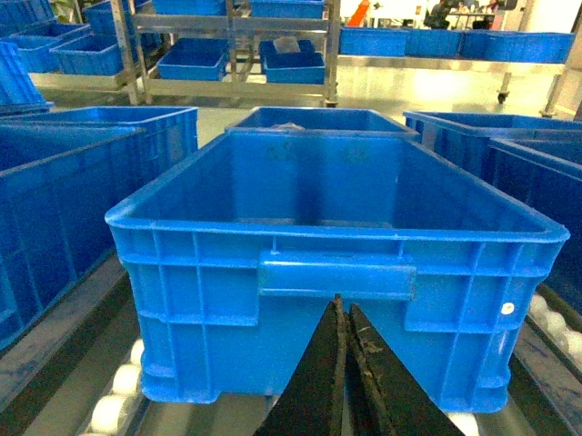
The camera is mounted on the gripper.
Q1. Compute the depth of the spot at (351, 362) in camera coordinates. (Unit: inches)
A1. 3.1 in.

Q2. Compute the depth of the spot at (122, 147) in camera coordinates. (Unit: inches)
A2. 22.8 in.

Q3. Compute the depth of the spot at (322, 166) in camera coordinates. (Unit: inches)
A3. 25.1 in.

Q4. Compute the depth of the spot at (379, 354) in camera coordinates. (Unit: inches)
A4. 3.0 in.

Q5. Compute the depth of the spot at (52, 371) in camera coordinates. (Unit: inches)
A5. 12.8 in.

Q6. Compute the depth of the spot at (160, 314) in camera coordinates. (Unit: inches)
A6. 10.6 in.

